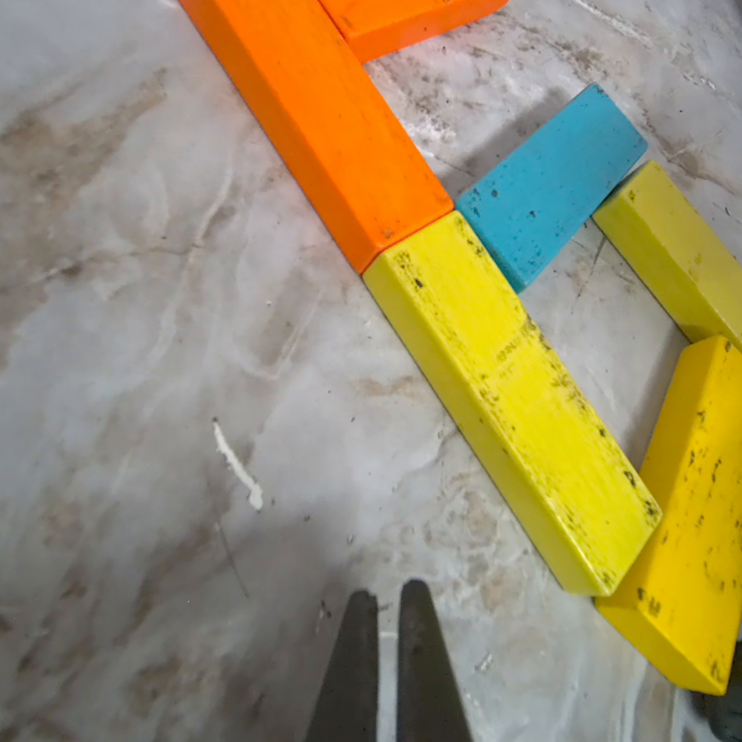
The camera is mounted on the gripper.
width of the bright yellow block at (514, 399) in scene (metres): 0.031
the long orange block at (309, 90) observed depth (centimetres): 13.2
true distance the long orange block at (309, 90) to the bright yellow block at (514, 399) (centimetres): 8.7
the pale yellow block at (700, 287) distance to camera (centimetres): 17.3
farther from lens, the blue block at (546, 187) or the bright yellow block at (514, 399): blue block
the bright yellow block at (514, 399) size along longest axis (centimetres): 8.9
